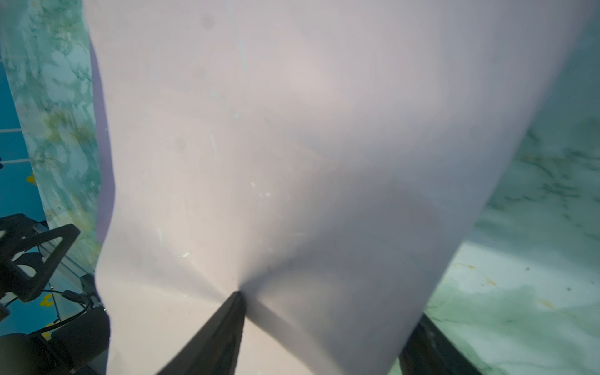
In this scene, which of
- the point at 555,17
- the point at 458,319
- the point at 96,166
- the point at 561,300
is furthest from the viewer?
the point at 96,166

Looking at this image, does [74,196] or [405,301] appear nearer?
[405,301]

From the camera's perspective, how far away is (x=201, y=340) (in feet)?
0.22

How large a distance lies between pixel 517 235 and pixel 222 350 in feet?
0.48

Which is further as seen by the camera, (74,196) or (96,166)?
(74,196)

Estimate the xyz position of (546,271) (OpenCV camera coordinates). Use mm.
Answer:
(116, 43, 106)

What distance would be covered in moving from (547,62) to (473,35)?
3.2 centimetres

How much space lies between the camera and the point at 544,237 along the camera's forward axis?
10.3 centimetres

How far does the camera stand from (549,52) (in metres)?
0.09

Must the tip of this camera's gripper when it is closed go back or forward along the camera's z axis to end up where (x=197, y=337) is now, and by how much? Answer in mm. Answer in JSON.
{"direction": "back", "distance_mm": 27}

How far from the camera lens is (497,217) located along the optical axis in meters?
0.11

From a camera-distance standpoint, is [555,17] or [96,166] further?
[96,166]

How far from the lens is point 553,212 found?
100 millimetres

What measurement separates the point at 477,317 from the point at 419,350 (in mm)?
90

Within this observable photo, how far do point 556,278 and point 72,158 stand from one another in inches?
20.03

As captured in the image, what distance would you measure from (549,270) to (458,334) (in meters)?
0.06

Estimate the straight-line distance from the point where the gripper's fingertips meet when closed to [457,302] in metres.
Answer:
0.09

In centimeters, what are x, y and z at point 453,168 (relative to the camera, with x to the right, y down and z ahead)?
(7.2, -0.7, 11.1)

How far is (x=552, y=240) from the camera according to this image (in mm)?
102

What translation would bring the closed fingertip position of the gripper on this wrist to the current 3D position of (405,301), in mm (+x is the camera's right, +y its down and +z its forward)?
(54, 17, 32)

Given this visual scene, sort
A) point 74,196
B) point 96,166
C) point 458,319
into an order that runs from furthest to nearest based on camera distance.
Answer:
point 74,196 > point 96,166 > point 458,319

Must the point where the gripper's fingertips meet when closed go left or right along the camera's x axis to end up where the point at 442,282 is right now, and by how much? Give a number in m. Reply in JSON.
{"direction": "right", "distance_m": 0.076}

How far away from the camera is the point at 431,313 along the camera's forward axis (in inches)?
5.32

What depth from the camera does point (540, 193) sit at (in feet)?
0.33

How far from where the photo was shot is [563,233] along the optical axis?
100 mm

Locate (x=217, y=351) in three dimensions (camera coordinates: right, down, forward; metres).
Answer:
(-0.036, 0.056, 0.074)

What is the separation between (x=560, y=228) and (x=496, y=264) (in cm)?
3.2
